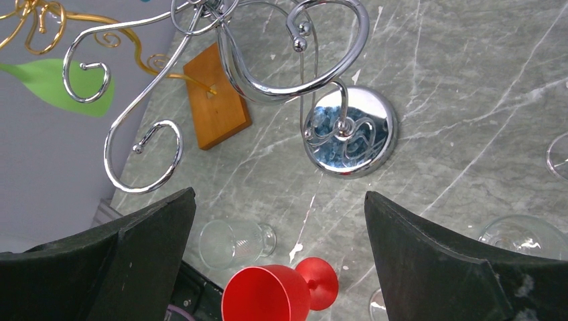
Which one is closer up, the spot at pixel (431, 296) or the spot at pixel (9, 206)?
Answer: The spot at pixel (431, 296)
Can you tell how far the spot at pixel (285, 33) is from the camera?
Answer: Approx. 22.0 inches
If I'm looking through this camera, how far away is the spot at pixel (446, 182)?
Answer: Approx. 15.0 inches
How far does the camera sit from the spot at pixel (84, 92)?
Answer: Approx. 17.4 inches
